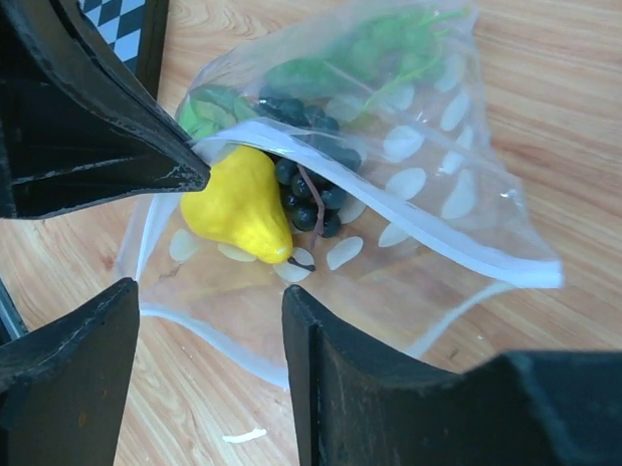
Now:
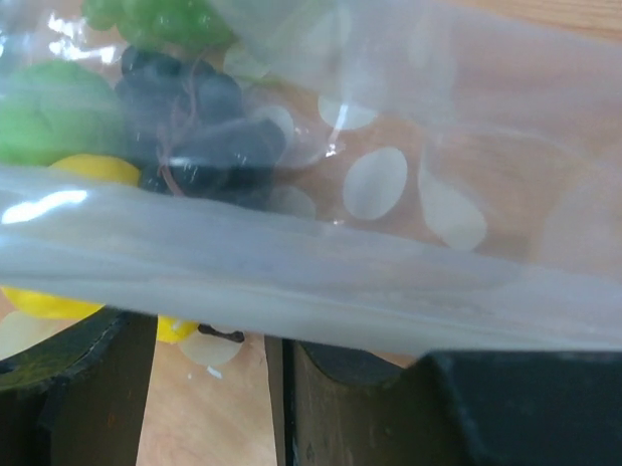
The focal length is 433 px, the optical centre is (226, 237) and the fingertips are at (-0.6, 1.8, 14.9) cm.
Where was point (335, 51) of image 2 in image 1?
[399, 112]
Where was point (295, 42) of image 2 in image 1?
[377, 103]
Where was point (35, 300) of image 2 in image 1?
[206, 216]
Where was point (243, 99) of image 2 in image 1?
[339, 130]
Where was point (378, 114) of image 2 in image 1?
[415, 149]
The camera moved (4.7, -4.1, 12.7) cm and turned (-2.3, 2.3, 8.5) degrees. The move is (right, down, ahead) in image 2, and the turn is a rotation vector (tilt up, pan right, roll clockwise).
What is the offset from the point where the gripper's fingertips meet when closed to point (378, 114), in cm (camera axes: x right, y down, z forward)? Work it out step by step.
In image 1: (415, 149)
Lens distortion: small
Corrected for the turn = (415, 149) rotated by (2.3, -2.3, -8.5) degrees = (380, 107)
Parallax in y = 107 - 114 = -7 px, too small to triangulate
Depth by eye ≈ 16.9 cm
Right of the camera = (x - centre x) * depth / focal length = (378 - 226) * 16.9 / 433 = 5.9 cm
Down from the camera = (y - centre y) * depth / focal length = (114 - 237) * 16.9 / 433 = -4.8 cm
Offset = (right, down, depth) - fingertips = (5.9, -4.8, 16.9) - (-0.6, 1.8, 14.9) = (6.5, -6.6, 2.0) cm
Between the fingers? no
